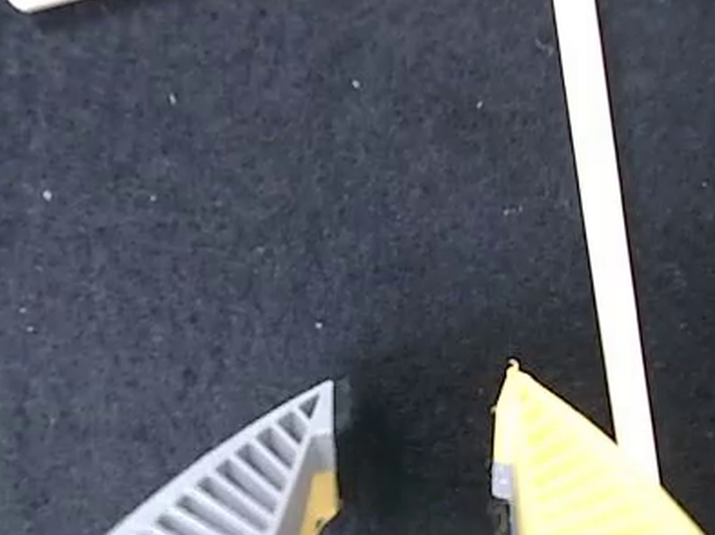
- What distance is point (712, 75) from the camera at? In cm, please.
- Looks like 11.8 cm.
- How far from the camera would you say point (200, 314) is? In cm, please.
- Depth: 12.7 cm.
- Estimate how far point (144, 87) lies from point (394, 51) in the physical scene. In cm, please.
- It comes to 3.8 cm.
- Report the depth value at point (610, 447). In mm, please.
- Its depth is about 103 mm.
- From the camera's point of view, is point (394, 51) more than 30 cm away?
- Nope
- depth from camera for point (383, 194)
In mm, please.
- Close to 123 mm.
